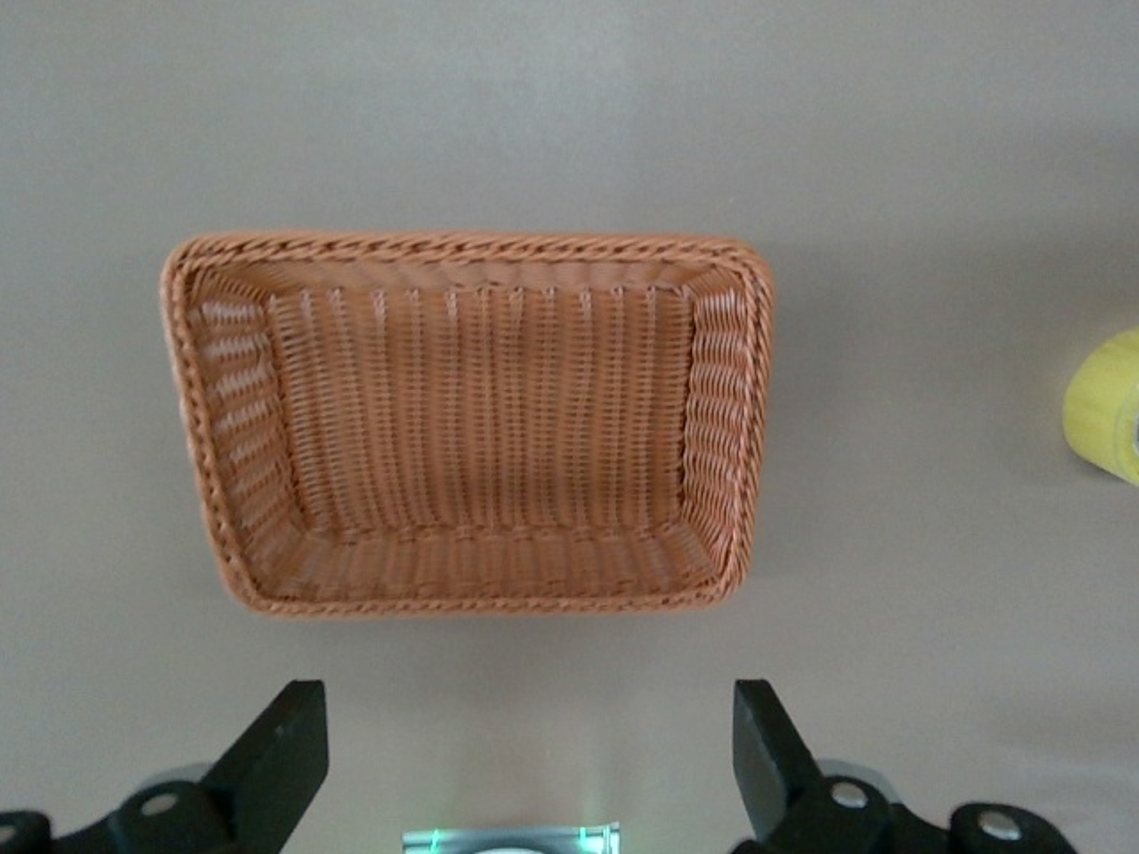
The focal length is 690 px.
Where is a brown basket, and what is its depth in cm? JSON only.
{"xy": [440, 422], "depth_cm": 47.0}
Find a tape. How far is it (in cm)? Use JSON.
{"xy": [1100, 401], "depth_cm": 47.0}
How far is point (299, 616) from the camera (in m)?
0.451
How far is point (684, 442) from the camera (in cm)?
48.5
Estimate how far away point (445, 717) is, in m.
0.556
